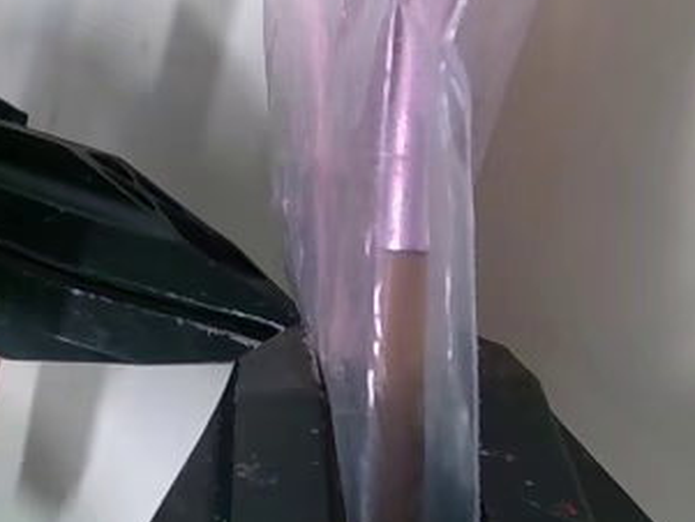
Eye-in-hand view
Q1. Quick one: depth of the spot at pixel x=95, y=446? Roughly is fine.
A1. approx. 0.17 meters

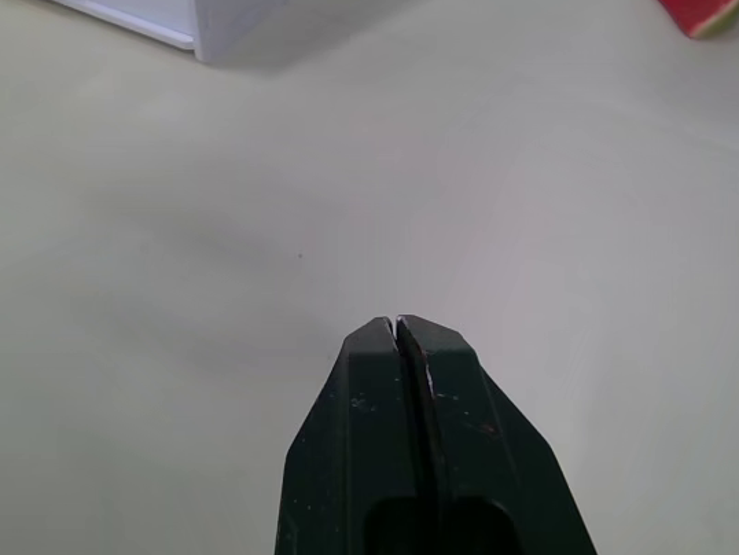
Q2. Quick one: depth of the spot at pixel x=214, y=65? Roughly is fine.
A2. approx. 0.34 meters

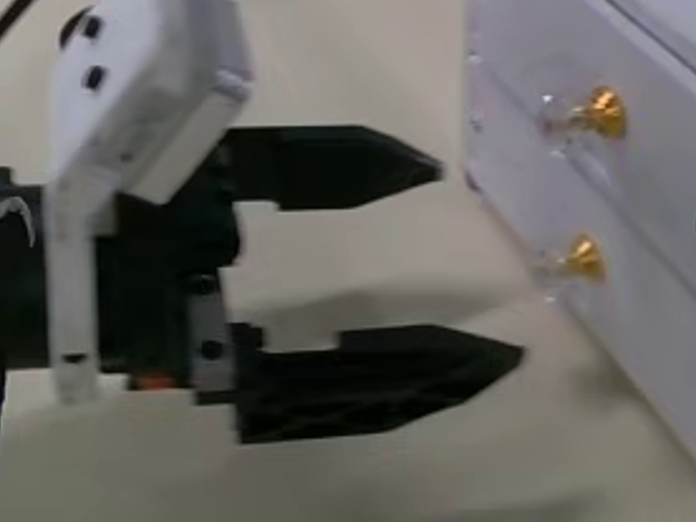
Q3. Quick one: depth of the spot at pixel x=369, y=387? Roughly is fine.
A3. approx. 0.24 meters

